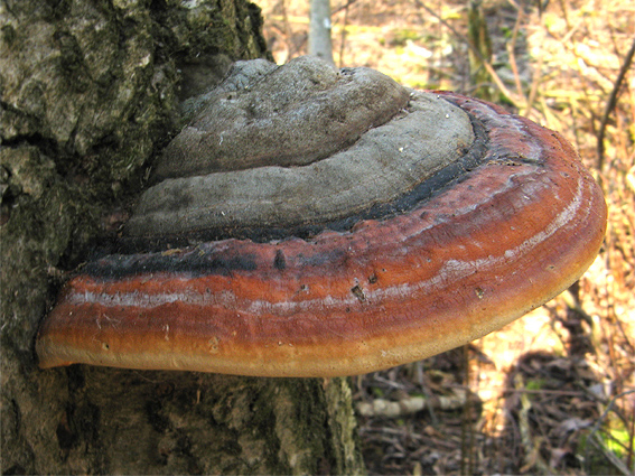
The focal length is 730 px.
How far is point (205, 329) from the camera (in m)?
0.225
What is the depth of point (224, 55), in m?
0.323
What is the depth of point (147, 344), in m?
0.229
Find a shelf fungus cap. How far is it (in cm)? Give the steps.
Position in the image: (332, 232)
Endpoints: (63, 290), (591, 178)
Span in the image = sqrt((591 - 63)**2 + (290 - 178)**2) = 540 px
Actual span ~ 18.0 cm
Distance = focal length * actual span / span in the image = 730 * 18.0 / 540 = 24.3 cm
